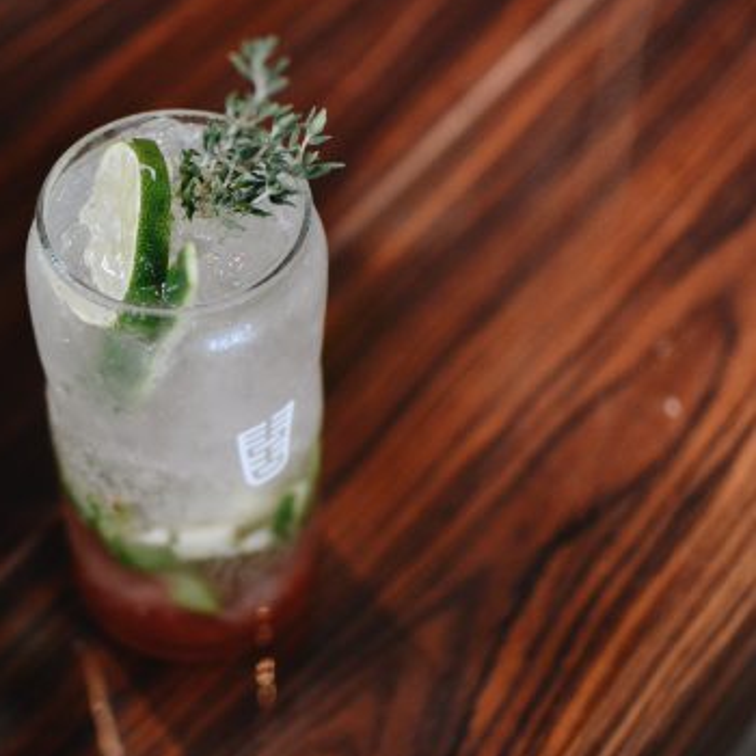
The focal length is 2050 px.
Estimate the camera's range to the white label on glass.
Roughly 51.8cm
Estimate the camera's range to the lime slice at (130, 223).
Roughly 47.3cm
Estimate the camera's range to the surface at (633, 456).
Roughly 60.2cm
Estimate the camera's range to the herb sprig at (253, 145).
Roughly 46.5cm
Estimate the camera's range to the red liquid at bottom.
Roughly 56.5cm
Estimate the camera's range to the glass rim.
Roughly 47.1cm
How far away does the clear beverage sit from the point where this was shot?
Roughly 50.2cm
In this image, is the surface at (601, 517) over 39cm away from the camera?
Yes
